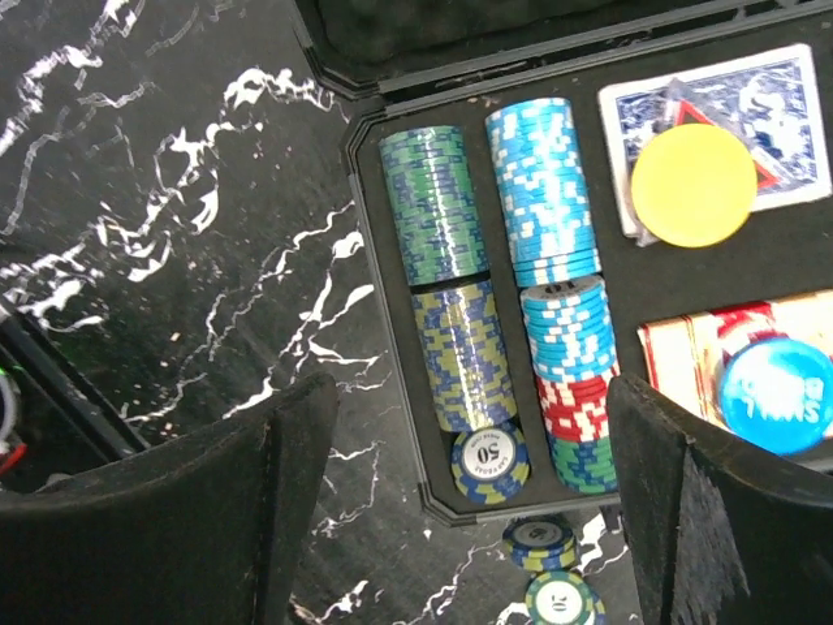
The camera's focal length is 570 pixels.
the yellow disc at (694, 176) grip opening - 5.0 cm.
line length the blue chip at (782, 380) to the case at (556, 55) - 17.3 cm.
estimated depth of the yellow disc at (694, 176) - 23.1 cm.
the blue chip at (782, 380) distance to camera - 23.8 cm.
